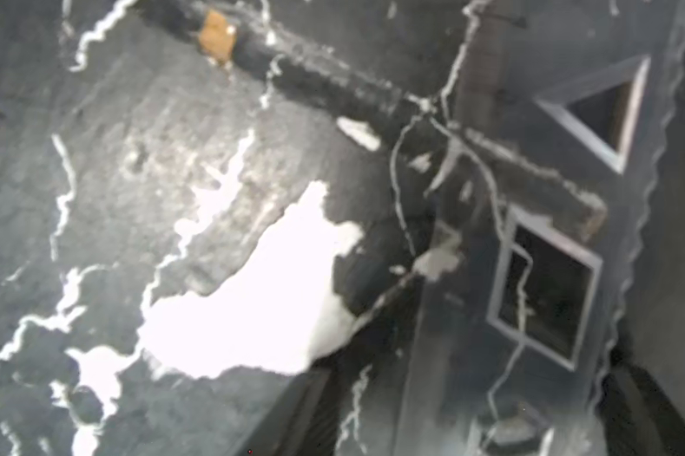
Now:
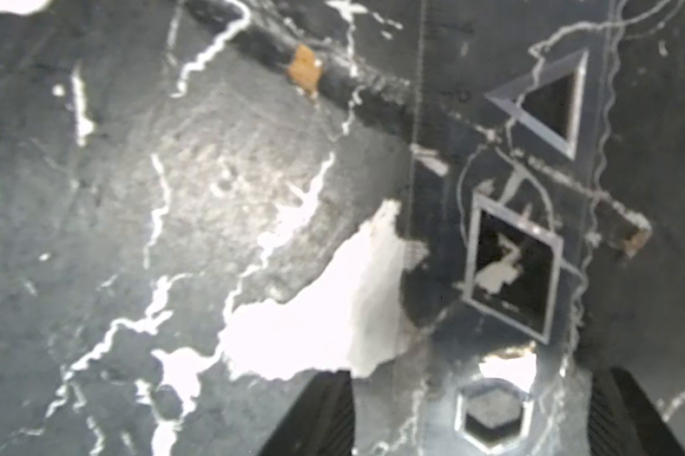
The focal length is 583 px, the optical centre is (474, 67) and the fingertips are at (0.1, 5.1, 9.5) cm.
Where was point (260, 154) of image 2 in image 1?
[172, 133]
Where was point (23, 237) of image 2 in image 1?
out of view
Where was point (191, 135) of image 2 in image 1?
[94, 113]
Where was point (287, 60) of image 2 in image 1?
[197, 27]
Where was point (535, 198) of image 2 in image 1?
[475, 175]
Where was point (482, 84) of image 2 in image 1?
[413, 49]
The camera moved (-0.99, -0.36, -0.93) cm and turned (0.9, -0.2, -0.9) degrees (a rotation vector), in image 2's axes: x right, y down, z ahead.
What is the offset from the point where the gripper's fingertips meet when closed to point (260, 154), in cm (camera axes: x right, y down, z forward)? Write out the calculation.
Match in image 1: (172, 133)
Lens distortion: small
With the camera's turn undone = (172, 133) rotated by (-0.9, 0.2, 0.9) degrees = (173, 137)
Parallax in x = 173 - 260 = -87 px
Pixels from centre = 173 - 474 = -301 px
Depth = (focal length * move right - pixels from centre * move ahead) / parallax = (583 * (-0.99) - (-301) * (-0.93)) / (-87) = (-577.17 - 279.93) / (-87) = -857.1 / (-87) = 9.9 cm
Right of the camera = (x - centre x) * depth / focal length = (260 - 474) * 9.9 / 583 = -3.6 cm
Down from the camera = (y - centre y) * depth / focal length = (154 - 67) * 9.9 / 583 = 1.5 cm
Offset = (right, down, depth) - fingertips = (-3.6, 1.5, 9.9) - (0.1, 5.1, 9.5) = (-3.7, -3.6, 0.4) cm
Between the fingers? no
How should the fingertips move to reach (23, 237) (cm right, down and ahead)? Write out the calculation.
Match in image 1: out of view, so can't triangulate
Depth ~ 10.1 cm
Right of the camera = (x - centre x) * depth / focal length = (23 - 474) * 10.1 / 583 = -7.8 cm
Down from the camera = (y - centre y) * depth / focal length = (237 - 67) * 10.1 / 583 = 2.9 cm
Offset = (right, down, depth) - fingertips = (-7.8, 2.9, 10.1) - (0.1, 5.1, 9.5) = (-7.9, -2.2, 0.6) cm
Between the fingers? no
